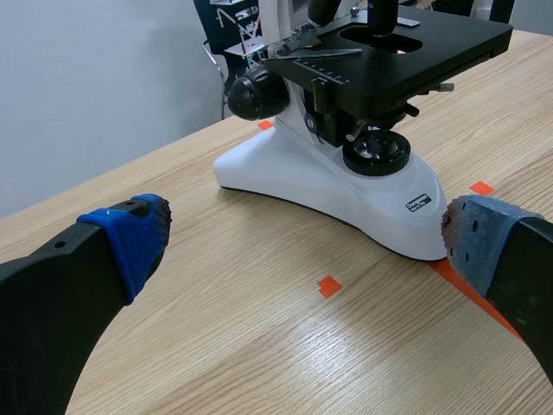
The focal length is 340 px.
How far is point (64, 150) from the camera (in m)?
1.185
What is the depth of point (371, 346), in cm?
28.1
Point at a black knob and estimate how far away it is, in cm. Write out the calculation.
Position in the image: (257, 95)
Endpoints: (228, 103), (285, 84)
Apparent span = √((285 − 228)² + (103 − 84)²) = 60 px
True span ≈ 6.3 cm
Distance = focal length × true span / apparent span = 340 × 6.3 / 60 = 35.7 cm
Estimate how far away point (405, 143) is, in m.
0.327
